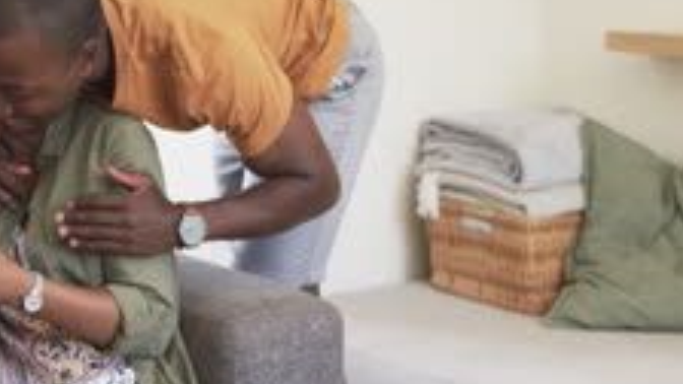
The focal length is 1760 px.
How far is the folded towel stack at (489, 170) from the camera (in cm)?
371.9
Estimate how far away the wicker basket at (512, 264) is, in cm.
368.4
